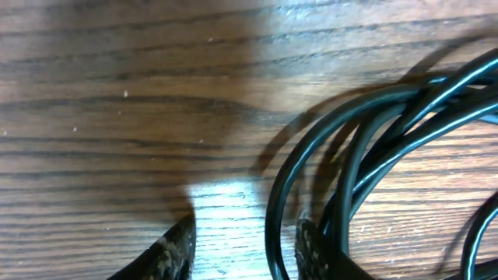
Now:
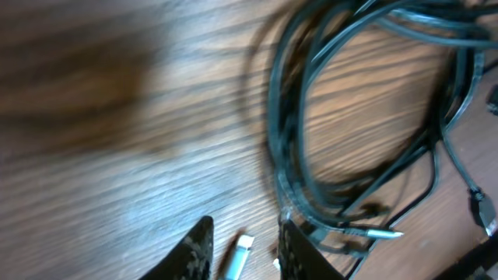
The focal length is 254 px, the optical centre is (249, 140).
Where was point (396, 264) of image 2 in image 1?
out of view
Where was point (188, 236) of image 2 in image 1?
on the gripper
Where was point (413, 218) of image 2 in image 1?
out of view
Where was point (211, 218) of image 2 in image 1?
on the gripper
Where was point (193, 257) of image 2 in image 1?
on the gripper
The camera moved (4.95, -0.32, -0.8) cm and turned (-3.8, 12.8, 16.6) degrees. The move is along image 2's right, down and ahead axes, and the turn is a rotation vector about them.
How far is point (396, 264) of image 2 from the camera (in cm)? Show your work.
In image 1: out of view, so can't triangulate
Depth ≈ 27.3 cm
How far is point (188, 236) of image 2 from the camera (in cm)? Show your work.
In image 1: it moves with the camera, so can't triangulate
Depth ≈ 7.4 cm
